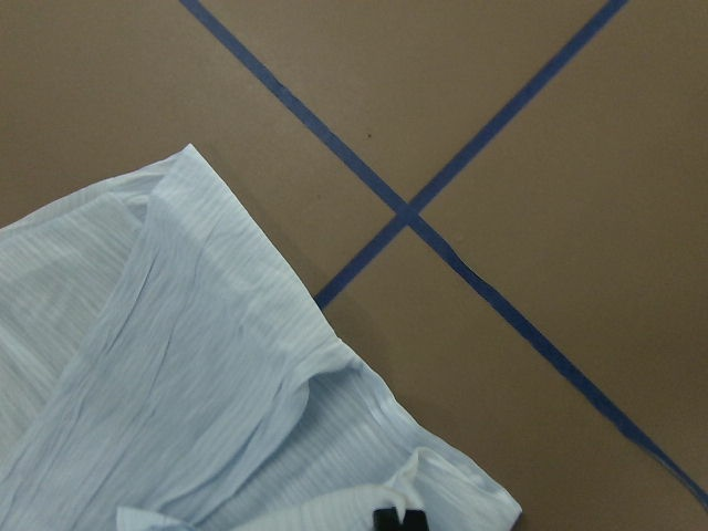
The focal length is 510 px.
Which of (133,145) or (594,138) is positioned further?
(133,145)

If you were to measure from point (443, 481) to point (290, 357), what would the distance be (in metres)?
0.120

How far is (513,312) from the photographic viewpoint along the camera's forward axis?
328 millimetres

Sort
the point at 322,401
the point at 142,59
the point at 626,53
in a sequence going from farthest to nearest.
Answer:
the point at 142,59 > the point at 626,53 > the point at 322,401

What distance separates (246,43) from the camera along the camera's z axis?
37.4 cm

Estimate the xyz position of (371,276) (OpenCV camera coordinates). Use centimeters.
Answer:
(1.0, 0.8, 34.0)

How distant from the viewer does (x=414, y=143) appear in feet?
1.151

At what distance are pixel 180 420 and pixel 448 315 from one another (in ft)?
0.614

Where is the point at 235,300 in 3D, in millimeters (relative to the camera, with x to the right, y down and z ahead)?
(-78, 24, 332)

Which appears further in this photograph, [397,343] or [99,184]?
[99,184]

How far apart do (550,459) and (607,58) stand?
0.267m

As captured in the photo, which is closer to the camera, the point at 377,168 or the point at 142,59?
the point at 377,168

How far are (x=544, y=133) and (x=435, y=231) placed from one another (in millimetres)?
99

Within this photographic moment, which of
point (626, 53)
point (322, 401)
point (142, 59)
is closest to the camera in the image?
point (322, 401)

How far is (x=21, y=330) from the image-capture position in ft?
1.167

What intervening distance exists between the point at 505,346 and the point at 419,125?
0.521 ft

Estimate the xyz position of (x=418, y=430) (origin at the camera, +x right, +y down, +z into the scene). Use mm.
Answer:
(39, 102, 314)

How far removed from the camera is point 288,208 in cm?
35.2

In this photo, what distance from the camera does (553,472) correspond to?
0.312 metres

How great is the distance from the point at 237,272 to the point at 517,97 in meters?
0.222

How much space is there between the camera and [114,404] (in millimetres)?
340

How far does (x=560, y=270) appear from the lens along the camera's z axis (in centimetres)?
32.9

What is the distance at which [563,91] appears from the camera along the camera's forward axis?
13.63 inches
